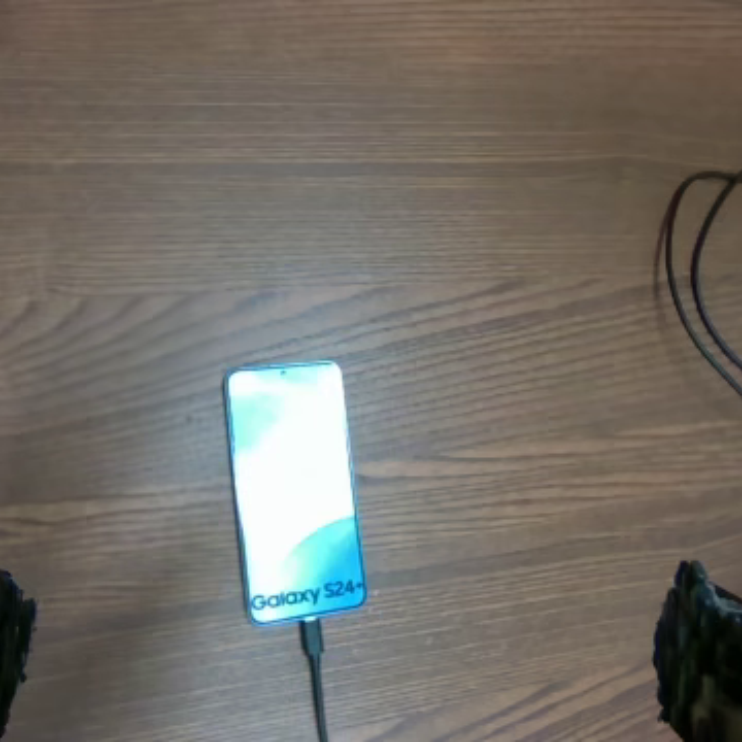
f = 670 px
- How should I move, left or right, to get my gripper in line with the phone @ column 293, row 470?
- Left
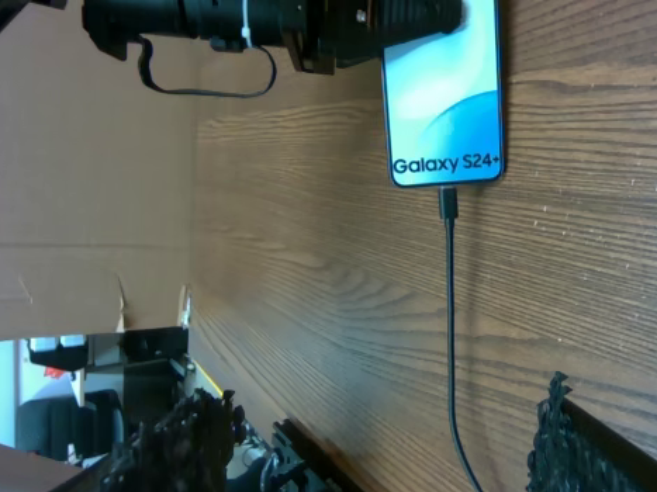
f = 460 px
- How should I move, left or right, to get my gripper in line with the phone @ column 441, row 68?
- Right
